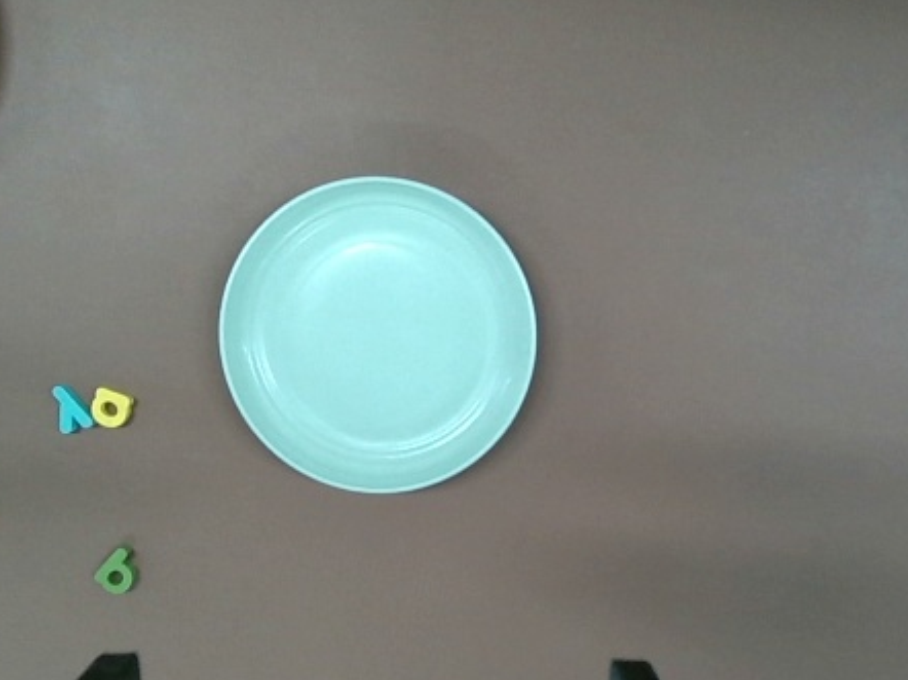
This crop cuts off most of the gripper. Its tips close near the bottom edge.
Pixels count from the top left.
Q1. What advance is still needed to bring the fingertips level with the blue plate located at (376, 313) in centimetres? Reply in plain English.
A1. The forward offset of the blue plate from the gripper's fingertips along the gripper's axis is 36.1 cm.

Q2. What direction, left or right, puts the gripper in line with the blue plate? Reply in plain English.
A2. To center on the blue plate, the arm must translate left.

